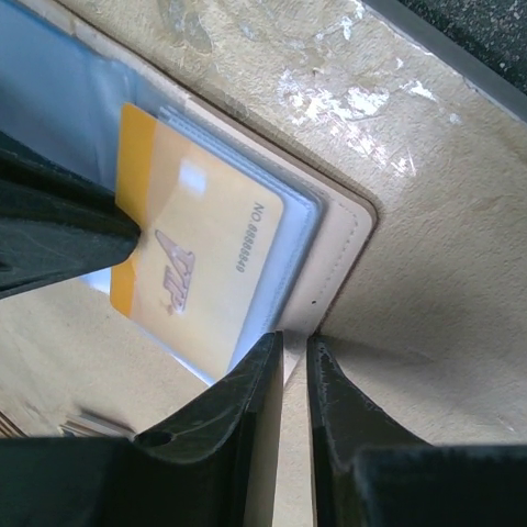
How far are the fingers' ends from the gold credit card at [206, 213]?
1.9 inches
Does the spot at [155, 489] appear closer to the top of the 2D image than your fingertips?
no
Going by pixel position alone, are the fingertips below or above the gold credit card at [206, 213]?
below
